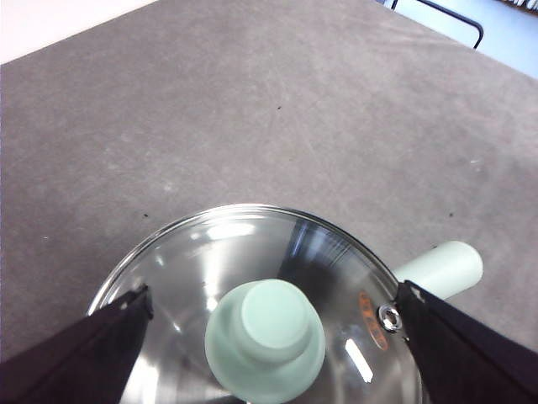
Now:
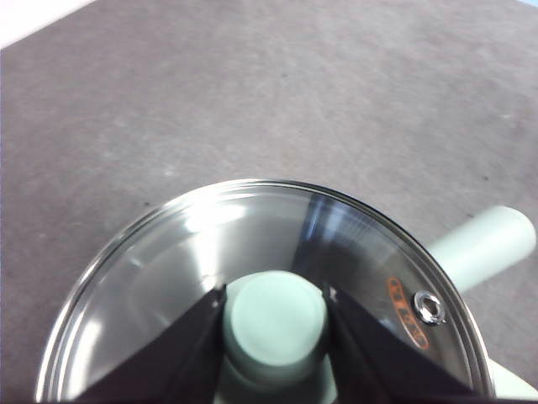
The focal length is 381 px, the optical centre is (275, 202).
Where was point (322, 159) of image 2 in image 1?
[308, 186]
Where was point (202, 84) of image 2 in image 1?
[203, 109]
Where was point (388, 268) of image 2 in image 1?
[360, 285]
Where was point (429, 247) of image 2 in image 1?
[395, 271]
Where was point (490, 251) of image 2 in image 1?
[445, 277]
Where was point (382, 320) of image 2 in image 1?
[352, 325]
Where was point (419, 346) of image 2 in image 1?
[380, 347]
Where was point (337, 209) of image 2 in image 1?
[320, 233]
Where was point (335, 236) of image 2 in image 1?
[317, 255]
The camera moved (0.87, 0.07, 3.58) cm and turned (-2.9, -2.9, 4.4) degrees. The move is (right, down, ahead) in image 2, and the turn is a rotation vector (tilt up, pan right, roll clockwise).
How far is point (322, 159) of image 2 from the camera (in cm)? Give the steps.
Same point in image 1: (308, 186)
Lens distortion: small
Without the rotation = (308, 186) rotated by (2.9, 2.9, -4.4) degrees = (326, 163)
Disparity in x = 326 - 322 = 4 px, too small to triangulate
Estimated depth ≈ 38.4 cm
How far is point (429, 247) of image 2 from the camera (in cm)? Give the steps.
Same point in image 1: (395, 271)
Lens distortion: small
Without the rotation = (395, 271) rotated by (2.9, 2.9, -4.4) degrees = (420, 242)
Disparity in x = 420 - 429 = -9 px, too small to triangulate
Estimated depth ≈ 20.7 cm
